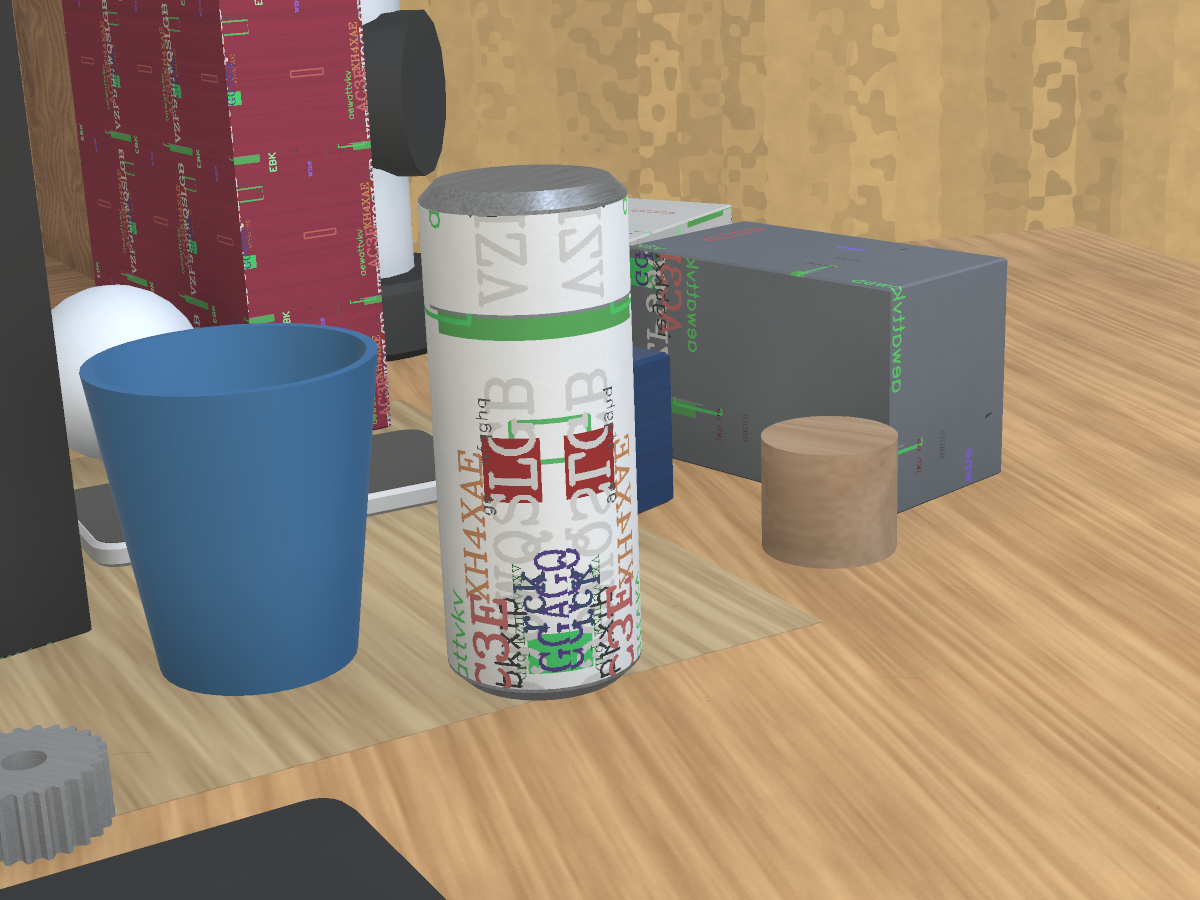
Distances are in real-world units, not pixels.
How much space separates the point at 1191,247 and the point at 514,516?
3.131m

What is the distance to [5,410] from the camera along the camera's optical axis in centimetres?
50.6

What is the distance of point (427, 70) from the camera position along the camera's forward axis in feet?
2.742

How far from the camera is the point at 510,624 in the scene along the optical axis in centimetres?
47.2

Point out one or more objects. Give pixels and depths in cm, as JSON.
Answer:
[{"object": "can", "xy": [533, 426], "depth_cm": 45.5}, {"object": "cylinder", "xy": [829, 491], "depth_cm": 55.8}]

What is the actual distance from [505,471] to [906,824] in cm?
13.0

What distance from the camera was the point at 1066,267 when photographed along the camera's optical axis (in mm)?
977

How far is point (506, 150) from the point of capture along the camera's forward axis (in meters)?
3.615

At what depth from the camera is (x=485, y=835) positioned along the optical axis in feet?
1.360

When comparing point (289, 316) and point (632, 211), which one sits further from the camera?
point (632, 211)

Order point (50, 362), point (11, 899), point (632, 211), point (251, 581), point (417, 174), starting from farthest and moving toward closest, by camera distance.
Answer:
point (417, 174), point (632, 211), point (50, 362), point (251, 581), point (11, 899)

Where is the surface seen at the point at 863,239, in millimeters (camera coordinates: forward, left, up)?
(666, -96, 76)

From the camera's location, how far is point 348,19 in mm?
681

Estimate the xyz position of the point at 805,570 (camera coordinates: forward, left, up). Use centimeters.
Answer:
(56.5, -6.3, -3.7)

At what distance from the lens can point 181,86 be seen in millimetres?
691

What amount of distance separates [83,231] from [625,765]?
1.359 m

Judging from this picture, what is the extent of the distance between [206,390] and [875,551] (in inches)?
8.21

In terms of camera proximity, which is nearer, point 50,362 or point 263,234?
point 50,362
